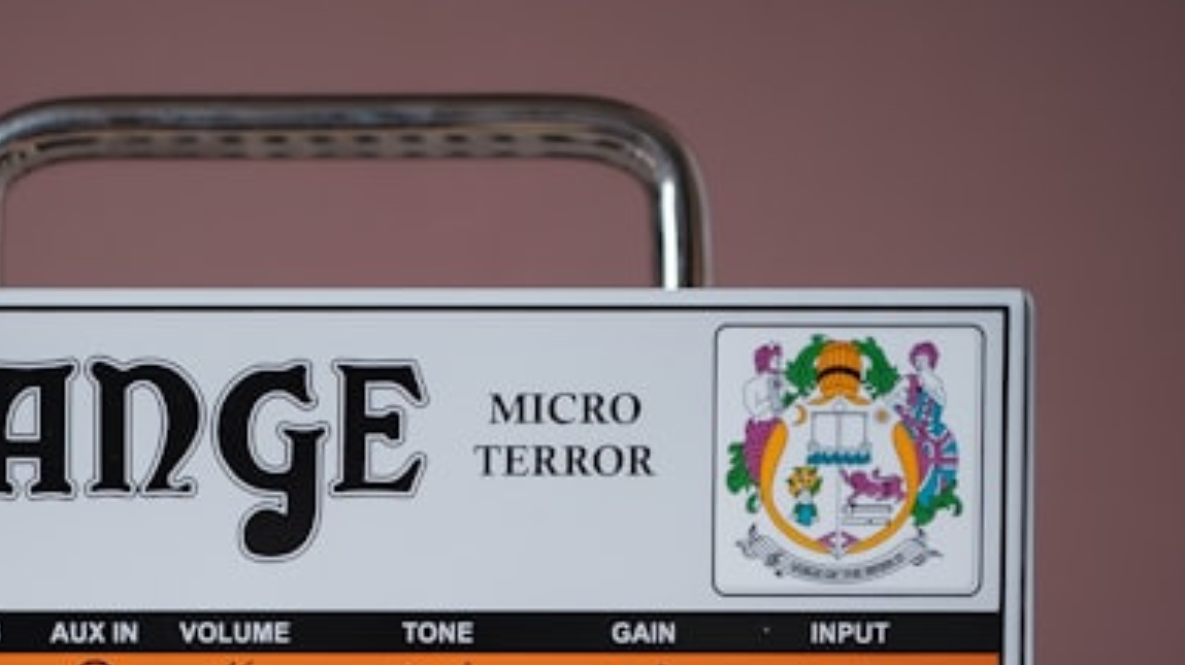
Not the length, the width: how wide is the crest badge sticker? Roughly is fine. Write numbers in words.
three centimetres
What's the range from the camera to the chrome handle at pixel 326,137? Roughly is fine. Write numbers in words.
thirty centimetres
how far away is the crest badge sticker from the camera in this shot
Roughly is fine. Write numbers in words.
twenty-six centimetres
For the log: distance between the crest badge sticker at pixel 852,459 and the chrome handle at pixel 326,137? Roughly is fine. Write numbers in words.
nine centimetres
